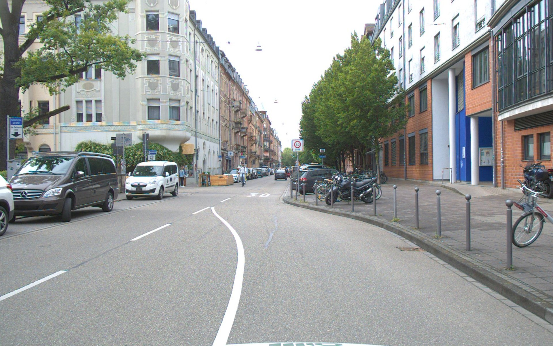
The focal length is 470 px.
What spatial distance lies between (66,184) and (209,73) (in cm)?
4525

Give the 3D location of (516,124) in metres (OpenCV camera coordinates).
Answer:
(10.22, -1.88, 20.20)

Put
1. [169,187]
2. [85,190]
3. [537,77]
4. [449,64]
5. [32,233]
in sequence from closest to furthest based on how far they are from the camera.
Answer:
[32,233] < [85,190] < [537,77] < [169,187] < [449,64]

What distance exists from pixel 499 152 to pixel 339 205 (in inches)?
357

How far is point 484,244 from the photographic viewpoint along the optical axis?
28.0ft

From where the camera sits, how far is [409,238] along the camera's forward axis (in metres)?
10.6

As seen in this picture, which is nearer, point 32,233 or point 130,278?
point 130,278

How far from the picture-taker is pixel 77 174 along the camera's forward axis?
45.5 ft

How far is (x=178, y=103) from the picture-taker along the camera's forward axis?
134ft

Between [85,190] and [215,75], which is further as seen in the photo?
[215,75]

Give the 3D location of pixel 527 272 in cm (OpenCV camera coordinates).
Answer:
(336, 132, 634)

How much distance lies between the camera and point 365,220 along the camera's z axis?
46.1 feet

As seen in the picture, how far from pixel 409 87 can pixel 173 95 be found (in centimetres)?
2010

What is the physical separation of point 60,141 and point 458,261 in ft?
132

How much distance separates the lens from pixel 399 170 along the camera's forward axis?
140 feet

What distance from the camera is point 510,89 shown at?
63.0 feet

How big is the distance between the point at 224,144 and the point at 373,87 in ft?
122

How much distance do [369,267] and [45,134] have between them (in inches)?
1570

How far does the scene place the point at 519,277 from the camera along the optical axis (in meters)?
6.13

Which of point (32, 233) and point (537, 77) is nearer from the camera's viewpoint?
point (32, 233)

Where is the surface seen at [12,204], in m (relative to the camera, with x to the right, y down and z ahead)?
(-6.34, 0.76, 10.97)

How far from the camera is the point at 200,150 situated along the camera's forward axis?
5082 centimetres

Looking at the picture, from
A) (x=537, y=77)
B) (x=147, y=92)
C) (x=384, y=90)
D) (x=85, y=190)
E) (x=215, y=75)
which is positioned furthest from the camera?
(x=215, y=75)
